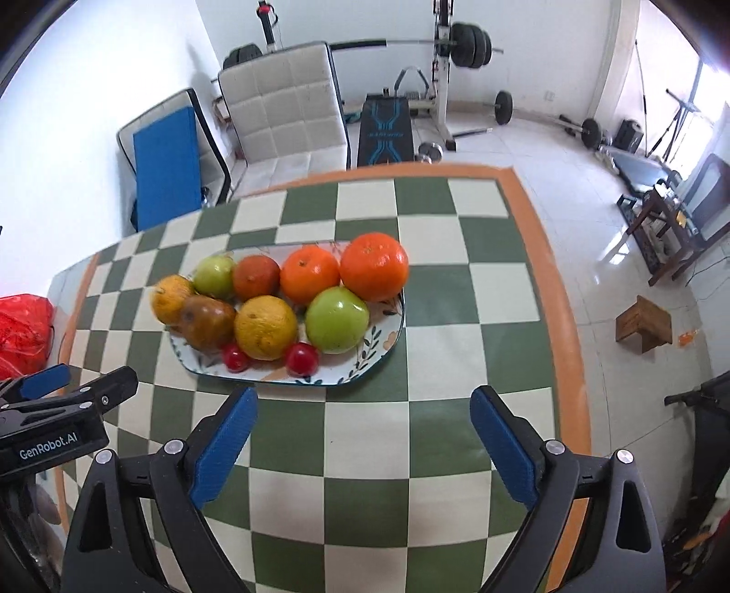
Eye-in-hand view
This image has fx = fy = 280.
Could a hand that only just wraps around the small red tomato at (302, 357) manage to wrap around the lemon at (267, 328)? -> no
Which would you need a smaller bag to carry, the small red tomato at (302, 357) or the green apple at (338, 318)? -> the small red tomato
